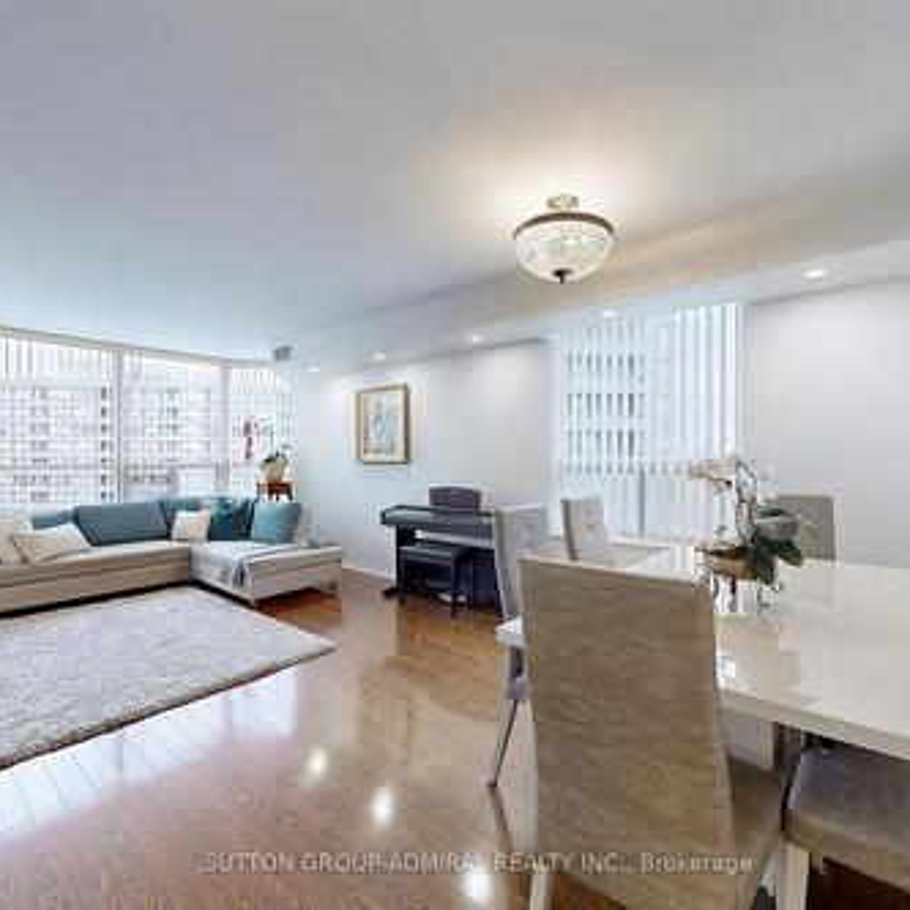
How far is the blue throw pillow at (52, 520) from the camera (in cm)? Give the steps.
Edge pixels: (31, 521), (74, 514)
True size ≈ 40.9 cm
Apparent size = √((74 - 31)² + (521 - 514)²) = 44 px
Focal length ≈ 540 px
Depth = focal length × true size / apparent size = 540 × 40.9 / 44 = 502.0 cm
